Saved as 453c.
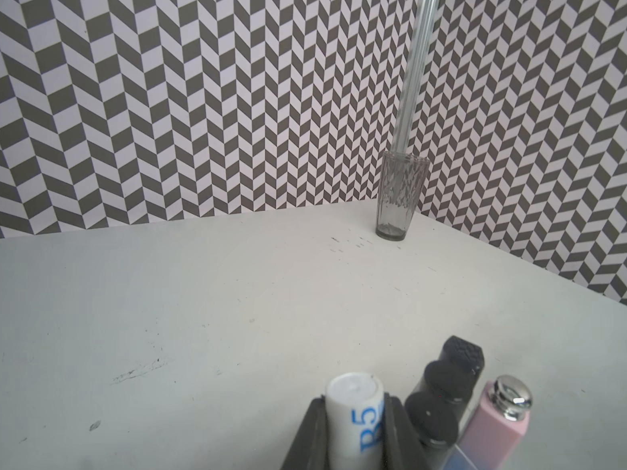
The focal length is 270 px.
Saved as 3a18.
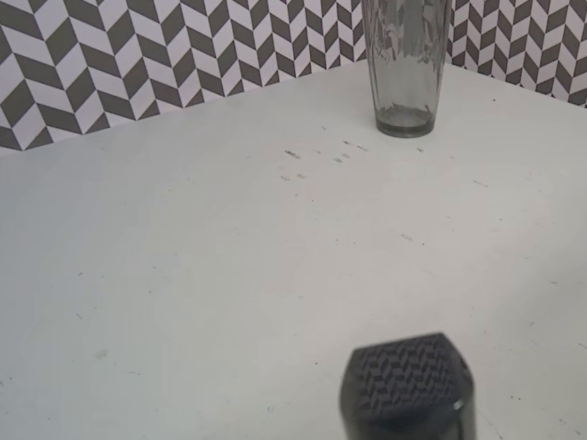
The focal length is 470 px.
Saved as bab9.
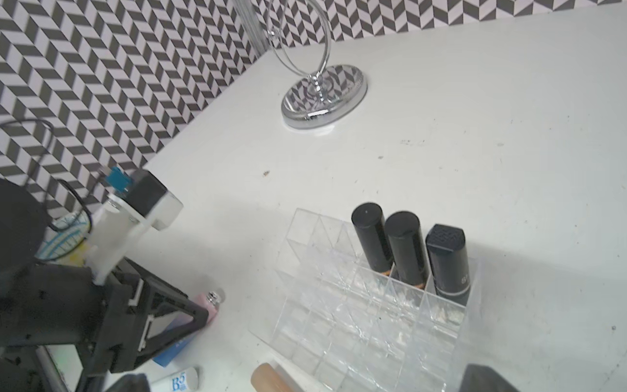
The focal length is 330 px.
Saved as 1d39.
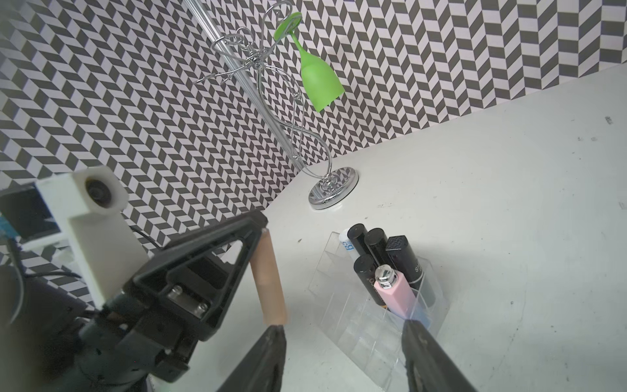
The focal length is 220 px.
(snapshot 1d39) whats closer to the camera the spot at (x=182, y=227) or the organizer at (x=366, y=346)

the organizer at (x=366, y=346)

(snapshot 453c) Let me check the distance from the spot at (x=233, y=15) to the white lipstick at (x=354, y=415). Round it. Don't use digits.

fifty-two centimetres

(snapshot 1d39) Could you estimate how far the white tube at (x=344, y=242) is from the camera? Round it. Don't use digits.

twenty-four centimetres

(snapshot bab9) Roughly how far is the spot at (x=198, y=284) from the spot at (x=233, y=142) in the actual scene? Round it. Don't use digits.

twenty-eight centimetres

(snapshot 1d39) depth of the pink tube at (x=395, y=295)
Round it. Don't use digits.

seventeen centimetres

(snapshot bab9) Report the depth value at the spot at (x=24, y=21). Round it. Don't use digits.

forty-eight centimetres

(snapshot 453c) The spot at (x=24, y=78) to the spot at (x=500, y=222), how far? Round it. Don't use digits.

seventy-eight centimetres

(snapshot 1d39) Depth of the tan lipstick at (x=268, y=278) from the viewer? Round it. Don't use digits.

eighteen centimetres

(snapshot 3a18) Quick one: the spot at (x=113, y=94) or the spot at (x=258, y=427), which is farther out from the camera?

the spot at (x=113, y=94)

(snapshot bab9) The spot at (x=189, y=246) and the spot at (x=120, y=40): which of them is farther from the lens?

the spot at (x=120, y=40)

